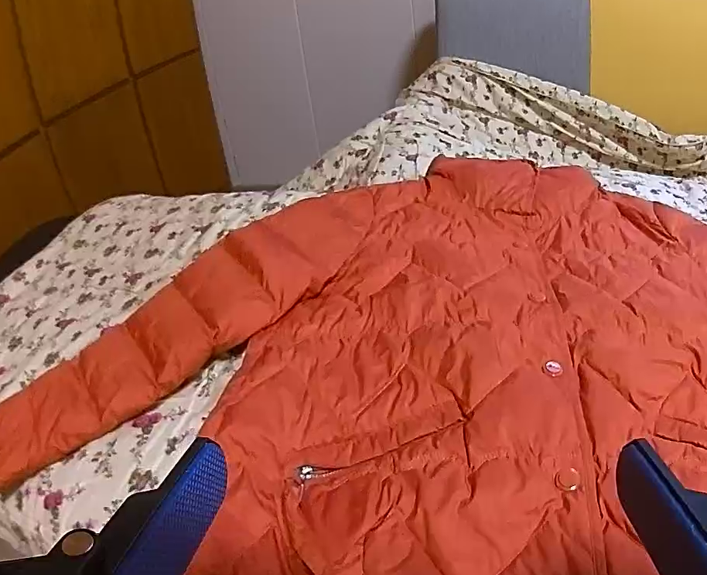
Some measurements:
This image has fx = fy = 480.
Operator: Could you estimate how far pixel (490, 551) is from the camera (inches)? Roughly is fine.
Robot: It's about 9 in away.
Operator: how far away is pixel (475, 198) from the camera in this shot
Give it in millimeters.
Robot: Somewhere near 549 mm.
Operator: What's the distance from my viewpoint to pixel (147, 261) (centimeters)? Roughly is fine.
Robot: Approximately 63 cm.
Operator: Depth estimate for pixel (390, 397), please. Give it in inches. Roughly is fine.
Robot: Roughly 14 in.
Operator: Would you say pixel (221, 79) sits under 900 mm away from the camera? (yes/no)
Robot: No.
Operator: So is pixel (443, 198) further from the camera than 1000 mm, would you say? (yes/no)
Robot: No.
